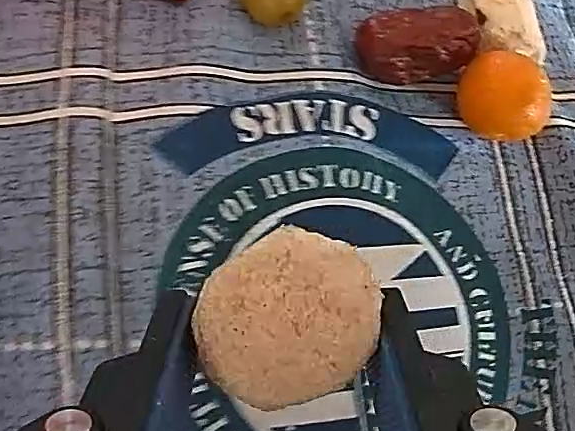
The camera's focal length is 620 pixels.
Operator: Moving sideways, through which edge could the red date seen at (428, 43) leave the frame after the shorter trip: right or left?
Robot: right
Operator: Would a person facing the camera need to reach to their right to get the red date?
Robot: no
